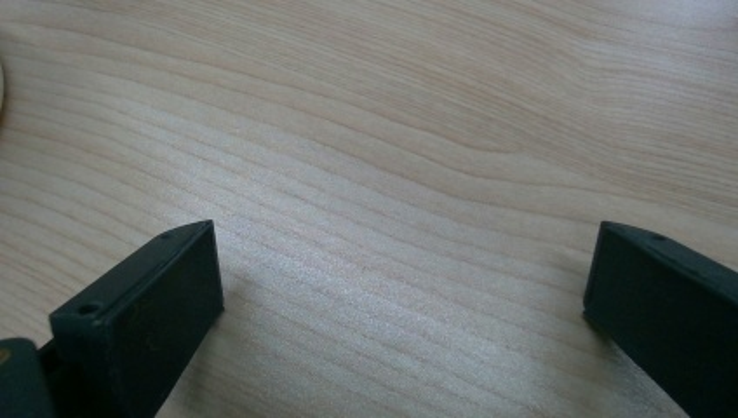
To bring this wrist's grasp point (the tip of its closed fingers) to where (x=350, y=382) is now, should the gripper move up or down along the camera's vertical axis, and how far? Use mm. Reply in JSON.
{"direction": "down", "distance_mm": 45}

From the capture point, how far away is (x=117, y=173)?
0.464 feet

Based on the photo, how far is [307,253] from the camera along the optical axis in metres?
0.128

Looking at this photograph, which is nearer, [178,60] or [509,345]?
[509,345]

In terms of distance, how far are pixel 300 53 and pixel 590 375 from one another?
0.160 m

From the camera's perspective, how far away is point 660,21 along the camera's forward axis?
169 mm

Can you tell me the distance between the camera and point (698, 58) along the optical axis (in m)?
0.159

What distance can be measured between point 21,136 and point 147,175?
0.188 feet

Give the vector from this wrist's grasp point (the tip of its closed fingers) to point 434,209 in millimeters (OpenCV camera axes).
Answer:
(14, -6, 21)

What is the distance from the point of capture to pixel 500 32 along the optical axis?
6.61 inches

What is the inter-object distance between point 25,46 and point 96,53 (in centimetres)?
3.4

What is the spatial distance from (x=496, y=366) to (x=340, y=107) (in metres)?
0.108

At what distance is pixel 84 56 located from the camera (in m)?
0.166

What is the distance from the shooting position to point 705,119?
146 millimetres

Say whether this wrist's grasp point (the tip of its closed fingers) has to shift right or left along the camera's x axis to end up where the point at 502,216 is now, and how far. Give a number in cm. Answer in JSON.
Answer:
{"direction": "right", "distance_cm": 3.8}

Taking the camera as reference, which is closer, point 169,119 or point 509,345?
point 509,345

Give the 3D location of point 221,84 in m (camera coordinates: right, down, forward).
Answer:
(-0.061, -0.052, 0.158)

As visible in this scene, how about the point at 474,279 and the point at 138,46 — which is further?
the point at 138,46

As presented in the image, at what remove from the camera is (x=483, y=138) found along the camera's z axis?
145mm

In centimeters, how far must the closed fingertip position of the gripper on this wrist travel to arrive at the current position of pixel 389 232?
1.8

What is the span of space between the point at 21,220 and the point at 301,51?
0.405ft

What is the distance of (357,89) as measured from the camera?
6.12 inches

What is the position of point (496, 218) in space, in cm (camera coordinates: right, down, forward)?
(4.5, 0.3, 13.1)

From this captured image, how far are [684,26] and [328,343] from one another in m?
0.202

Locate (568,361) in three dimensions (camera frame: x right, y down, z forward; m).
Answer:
(0.060, 0.046, 0.112)
